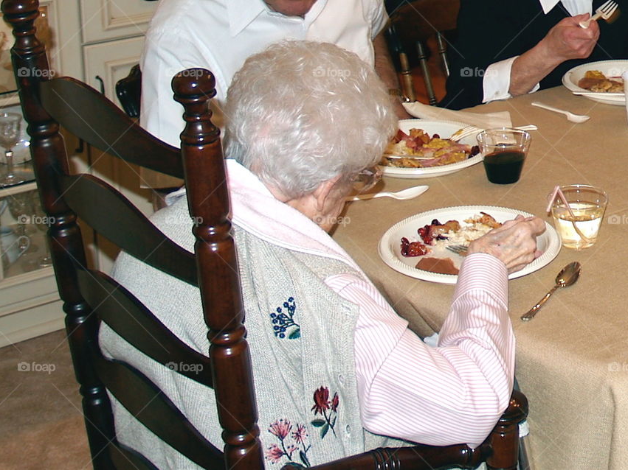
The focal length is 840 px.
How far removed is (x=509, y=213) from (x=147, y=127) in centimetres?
81

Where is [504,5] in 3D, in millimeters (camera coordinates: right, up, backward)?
(507, 612, -2248)

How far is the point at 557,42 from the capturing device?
193 cm

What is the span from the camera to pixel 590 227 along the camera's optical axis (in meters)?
1.29

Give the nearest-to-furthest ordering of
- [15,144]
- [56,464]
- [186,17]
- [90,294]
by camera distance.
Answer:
[90,294] < [186,17] < [56,464] < [15,144]

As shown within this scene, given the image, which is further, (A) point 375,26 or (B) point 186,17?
(A) point 375,26

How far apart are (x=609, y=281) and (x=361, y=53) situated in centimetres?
116

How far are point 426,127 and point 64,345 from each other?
56.0 inches

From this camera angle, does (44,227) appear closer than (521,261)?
No

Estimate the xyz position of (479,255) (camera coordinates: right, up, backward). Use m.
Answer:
(0.23, -0.03, -1.18)

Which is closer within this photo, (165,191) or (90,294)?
(90,294)

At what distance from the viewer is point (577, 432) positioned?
1050 millimetres

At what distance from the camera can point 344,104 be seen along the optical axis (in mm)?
1070

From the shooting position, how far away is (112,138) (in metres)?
0.87

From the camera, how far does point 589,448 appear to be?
1.05 metres

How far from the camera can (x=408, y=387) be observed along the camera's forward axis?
3.21ft

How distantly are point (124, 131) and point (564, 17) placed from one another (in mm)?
1719

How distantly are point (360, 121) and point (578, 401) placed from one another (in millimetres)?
445

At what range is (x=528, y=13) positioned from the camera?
2.25 m

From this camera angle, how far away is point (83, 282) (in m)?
1.11

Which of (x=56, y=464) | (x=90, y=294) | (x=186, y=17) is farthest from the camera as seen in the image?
(x=56, y=464)

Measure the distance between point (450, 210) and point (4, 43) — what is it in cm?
154

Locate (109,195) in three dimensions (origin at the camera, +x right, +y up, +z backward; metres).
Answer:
(-0.22, 0.04, -0.91)
